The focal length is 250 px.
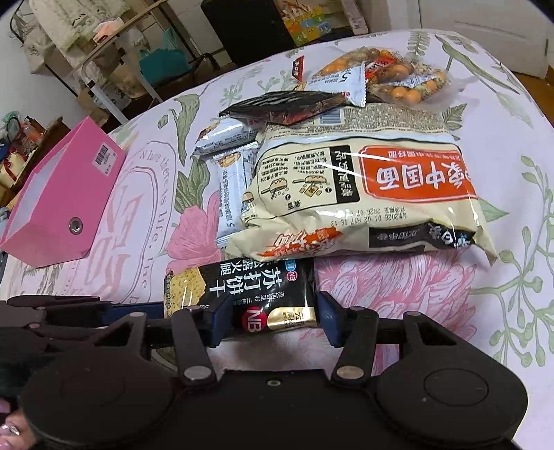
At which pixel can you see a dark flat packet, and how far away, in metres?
[280,107], 0.173 metres

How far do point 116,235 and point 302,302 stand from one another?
0.257 m

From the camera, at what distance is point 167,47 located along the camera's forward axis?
1.075 metres

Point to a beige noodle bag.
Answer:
[363,194]

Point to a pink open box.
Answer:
[62, 197]

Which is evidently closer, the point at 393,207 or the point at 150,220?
the point at 393,207

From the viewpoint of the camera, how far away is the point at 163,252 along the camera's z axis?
227 millimetres

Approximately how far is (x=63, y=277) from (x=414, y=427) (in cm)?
45.7

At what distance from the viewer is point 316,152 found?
13.7 centimetres

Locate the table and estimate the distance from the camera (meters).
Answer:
[149,199], 0.279 meters

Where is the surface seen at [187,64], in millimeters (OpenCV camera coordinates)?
(-524, -1090, 1251)

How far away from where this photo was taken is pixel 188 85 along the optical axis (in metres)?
1.231

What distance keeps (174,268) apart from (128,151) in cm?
30.1

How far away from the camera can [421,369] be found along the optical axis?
0.050m

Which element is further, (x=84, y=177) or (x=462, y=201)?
(x=84, y=177)

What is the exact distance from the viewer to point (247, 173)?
0.202 m

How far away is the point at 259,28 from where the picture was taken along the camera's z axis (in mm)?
1046

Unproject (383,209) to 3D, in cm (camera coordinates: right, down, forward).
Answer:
(5.3, -1.5, 11.4)

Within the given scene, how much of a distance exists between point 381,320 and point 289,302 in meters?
0.059

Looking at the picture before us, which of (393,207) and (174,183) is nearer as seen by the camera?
(393,207)

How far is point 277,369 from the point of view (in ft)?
0.475
